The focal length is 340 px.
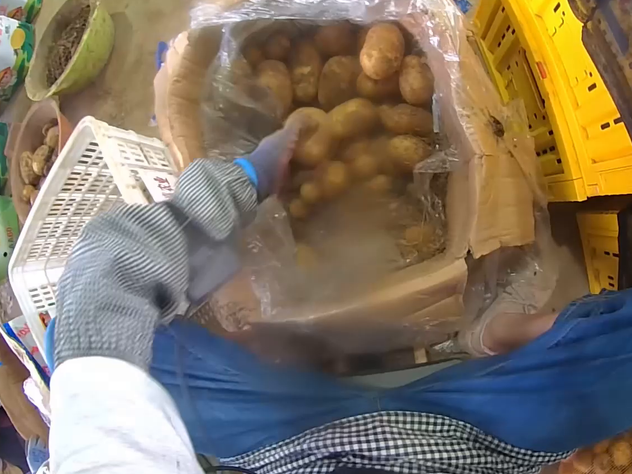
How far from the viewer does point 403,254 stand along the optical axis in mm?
547

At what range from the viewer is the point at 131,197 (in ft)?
1.535

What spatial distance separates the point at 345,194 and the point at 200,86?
0.314 meters

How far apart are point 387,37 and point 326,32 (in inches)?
5.59

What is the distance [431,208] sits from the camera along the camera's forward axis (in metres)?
0.533

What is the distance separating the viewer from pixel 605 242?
0.483 metres

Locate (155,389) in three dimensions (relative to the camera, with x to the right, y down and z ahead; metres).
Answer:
(-0.118, 0.111, 0.211)

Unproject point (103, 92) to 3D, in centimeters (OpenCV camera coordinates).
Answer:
(-70.7, -43.7, 88.0)

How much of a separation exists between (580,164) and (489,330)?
0.995 ft

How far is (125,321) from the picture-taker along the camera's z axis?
226 millimetres

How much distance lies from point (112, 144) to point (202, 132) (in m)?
0.167

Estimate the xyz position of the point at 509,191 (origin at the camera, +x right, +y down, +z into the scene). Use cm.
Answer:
(25.1, -5.7, 39.4)

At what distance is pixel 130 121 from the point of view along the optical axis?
83.3 cm

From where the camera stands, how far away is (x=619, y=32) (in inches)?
7.41

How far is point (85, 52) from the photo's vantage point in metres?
0.710

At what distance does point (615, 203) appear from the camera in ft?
1.326
